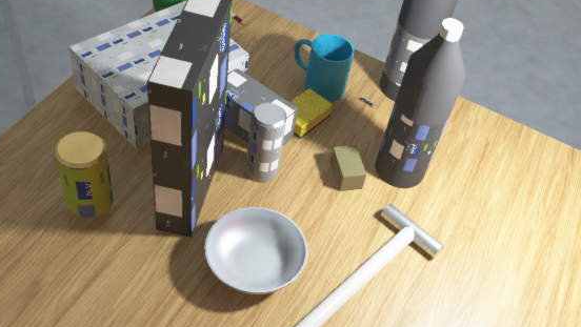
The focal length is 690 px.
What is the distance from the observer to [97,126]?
3.814ft

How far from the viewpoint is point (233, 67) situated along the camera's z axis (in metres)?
1.182

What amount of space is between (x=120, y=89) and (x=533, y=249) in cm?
70.7

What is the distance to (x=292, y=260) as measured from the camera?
1.020m

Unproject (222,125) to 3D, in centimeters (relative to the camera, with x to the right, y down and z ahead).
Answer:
(-10.6, -5.9, 110.1)

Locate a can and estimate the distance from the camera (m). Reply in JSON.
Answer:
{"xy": [265, 141], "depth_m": 1.050}

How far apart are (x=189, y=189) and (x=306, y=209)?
221mm

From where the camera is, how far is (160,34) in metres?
1.190

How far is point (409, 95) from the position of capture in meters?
1.013

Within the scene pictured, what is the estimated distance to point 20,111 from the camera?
2194mm

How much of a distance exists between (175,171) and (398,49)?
493 millimetres

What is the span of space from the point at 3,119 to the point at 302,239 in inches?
57.63

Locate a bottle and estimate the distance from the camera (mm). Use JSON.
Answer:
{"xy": [422, 108], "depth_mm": 1013}

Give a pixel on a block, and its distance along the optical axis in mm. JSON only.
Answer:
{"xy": [347, 168], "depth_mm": 1117}

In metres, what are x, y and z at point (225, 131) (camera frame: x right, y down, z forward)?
(-0.109, -0.053, 1.189)

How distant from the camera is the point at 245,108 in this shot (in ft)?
3.695

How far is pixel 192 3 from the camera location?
3.020 feet
